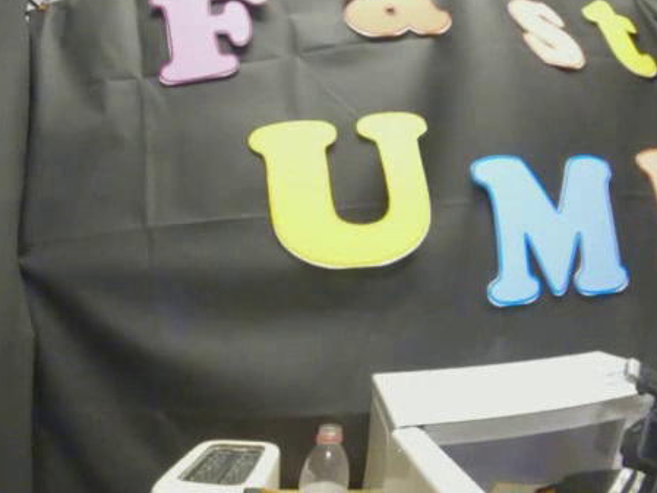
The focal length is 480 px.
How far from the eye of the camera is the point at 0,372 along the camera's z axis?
0.653m

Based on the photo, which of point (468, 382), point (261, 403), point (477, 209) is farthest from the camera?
point (477, 209)

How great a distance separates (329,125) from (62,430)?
899 mm

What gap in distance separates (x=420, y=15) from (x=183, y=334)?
0.994 m

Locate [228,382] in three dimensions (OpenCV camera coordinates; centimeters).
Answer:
(-17.1, 28.1, 80.9)

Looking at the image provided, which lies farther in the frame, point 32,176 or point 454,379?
point 32,176

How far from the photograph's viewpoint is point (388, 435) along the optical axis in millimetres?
503

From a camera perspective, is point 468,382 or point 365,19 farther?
point 365,19

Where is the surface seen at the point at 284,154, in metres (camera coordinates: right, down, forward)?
(-0.076, -0.201, 0.900)

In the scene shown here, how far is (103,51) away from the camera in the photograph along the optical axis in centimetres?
95.9

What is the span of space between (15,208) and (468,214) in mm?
911

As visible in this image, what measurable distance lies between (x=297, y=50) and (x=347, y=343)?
0.702 metres

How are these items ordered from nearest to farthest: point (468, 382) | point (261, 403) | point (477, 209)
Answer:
point (468, 382), point (261, 403), point (477, 209)

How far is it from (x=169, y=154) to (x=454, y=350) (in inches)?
27.86

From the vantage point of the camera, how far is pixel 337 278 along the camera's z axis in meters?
0.862

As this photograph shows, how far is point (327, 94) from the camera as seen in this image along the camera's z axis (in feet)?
3.115

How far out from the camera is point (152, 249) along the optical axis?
2.764 ft

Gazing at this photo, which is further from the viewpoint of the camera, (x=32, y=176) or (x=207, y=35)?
(x=207, y=35)

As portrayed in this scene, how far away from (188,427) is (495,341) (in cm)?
62.7

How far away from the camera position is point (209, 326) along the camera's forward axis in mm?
826

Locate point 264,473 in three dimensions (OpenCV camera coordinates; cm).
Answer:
(-5.9, 32.5, 53.6)

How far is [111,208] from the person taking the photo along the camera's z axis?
85.2 centimetres

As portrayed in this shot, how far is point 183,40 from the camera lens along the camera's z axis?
98.9 centimetres
